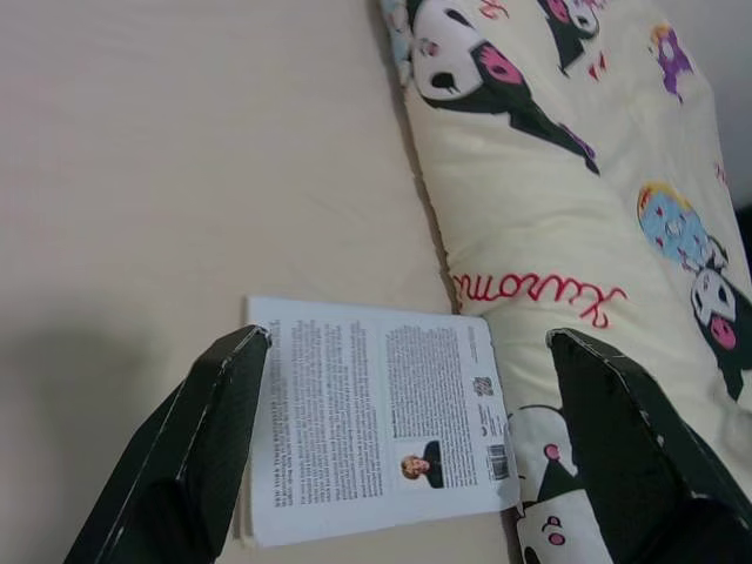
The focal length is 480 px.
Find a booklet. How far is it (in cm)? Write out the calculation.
Pixel: (380, 429)
Endpoints: (381, 527), (385, 309)
Apparent size = sqrt((385 - 381)**2 + (527 - 309)**2) = 218 px
Actual size ~ 14.7 cm
Distance = focal length * actual size / apparent size = 480 * 14.7 / 218 = 32.4 cm
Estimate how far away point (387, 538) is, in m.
0.315
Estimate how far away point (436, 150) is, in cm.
41.6
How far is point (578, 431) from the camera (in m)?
0.097
